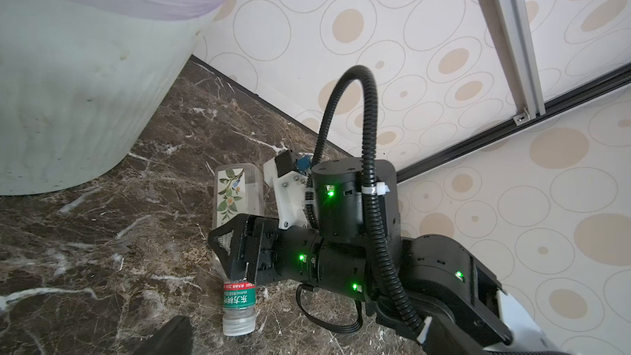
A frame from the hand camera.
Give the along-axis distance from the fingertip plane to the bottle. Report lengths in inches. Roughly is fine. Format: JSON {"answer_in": 10}
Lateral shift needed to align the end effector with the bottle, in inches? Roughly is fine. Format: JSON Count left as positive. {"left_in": 4}
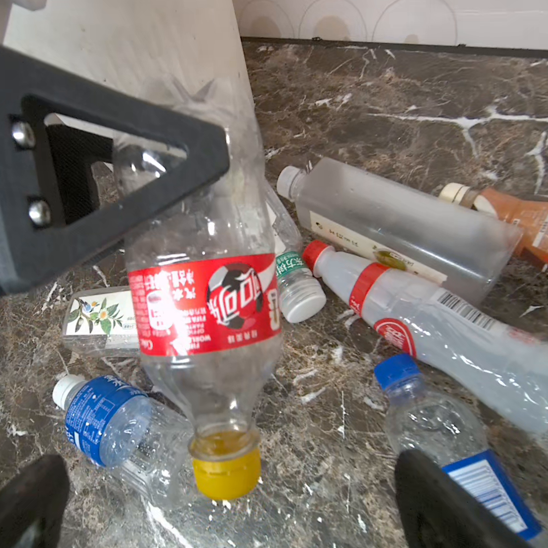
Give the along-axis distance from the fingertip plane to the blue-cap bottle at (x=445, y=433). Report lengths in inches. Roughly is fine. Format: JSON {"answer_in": 3}
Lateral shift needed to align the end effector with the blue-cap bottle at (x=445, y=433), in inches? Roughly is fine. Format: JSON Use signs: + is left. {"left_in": -5}
